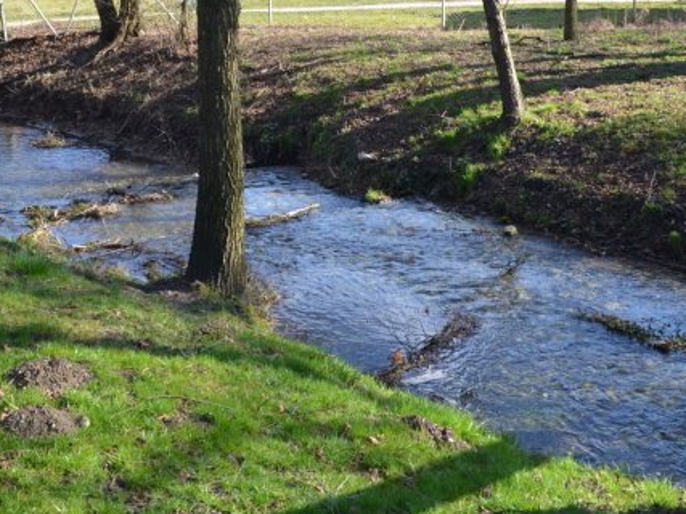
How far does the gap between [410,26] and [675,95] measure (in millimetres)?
12829

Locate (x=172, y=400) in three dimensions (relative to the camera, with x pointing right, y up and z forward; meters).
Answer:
(-0.98, -0.83, 6.80)

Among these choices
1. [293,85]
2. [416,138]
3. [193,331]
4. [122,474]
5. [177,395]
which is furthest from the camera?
[293,85]

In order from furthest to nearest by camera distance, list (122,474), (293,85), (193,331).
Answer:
(293,85), (193,331), (122,474)

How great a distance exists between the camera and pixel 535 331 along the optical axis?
10096mm

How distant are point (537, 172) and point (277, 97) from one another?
683cm

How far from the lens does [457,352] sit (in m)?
9.59

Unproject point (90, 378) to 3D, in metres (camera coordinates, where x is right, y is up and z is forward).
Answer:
(-1.49, -0.72, 6.95)

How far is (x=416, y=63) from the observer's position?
20.3 meters

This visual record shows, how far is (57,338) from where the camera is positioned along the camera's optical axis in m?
7.59

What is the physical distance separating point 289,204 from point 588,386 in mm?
7319

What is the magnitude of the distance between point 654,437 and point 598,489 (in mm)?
1410

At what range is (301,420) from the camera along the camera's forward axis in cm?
685

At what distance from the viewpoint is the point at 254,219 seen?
1437 centimetres

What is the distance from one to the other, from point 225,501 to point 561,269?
23.3ft

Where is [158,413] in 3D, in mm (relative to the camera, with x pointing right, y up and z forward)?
(-1033, -878, 6584)

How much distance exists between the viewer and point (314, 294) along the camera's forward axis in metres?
11.3

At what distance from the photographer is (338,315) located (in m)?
10.6

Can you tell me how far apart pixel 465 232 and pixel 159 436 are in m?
8.01

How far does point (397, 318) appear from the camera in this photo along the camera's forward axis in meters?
10.6

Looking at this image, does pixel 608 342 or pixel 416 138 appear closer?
pixel 608 342

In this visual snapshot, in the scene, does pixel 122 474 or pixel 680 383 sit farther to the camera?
pixel 680 383

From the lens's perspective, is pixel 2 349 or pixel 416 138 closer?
pixel 2 349
